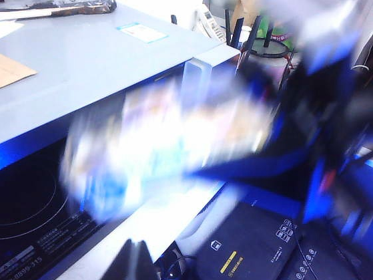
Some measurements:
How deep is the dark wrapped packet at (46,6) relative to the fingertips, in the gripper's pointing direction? Estimated 15.5 in.
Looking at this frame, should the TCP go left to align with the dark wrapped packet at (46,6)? Yes.
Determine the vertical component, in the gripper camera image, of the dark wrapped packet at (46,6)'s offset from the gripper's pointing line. Approximately 0.6 in up.
